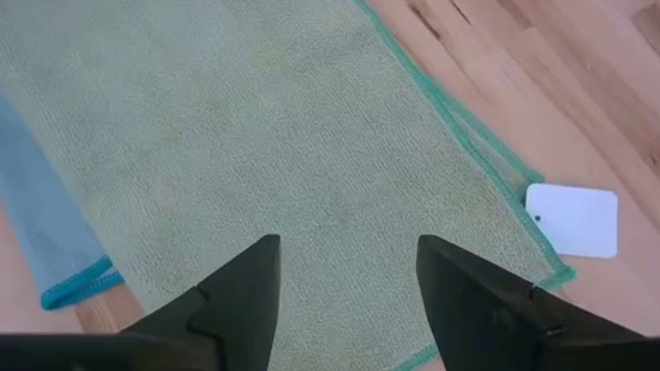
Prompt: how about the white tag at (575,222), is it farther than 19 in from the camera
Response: no

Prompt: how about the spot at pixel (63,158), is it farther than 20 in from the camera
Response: no

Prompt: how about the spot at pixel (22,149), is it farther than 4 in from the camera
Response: yes

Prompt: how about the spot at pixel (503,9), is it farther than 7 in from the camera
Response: yes

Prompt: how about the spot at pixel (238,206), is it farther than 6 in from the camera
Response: yes

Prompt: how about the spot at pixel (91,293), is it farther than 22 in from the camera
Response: no

